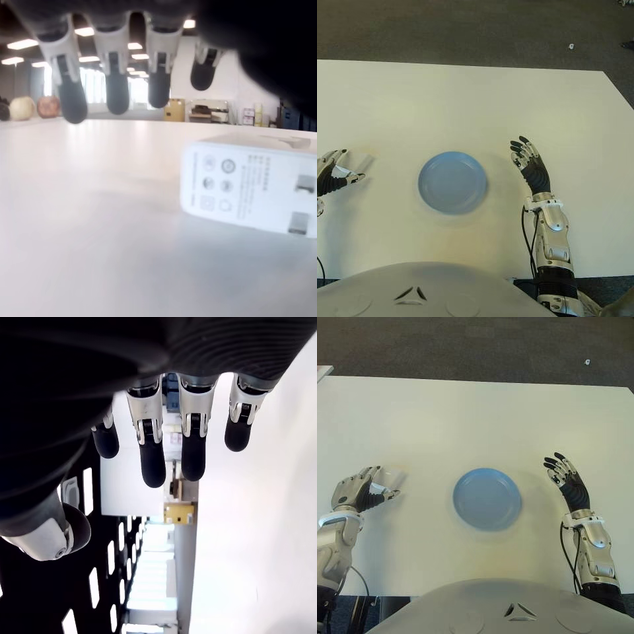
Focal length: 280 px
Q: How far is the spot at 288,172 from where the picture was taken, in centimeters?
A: Estimated at 9.1 cm.
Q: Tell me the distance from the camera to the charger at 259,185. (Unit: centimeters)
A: The depth is 9.8 cm.
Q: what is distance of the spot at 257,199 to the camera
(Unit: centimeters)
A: Its depth is about 10.0 cm.
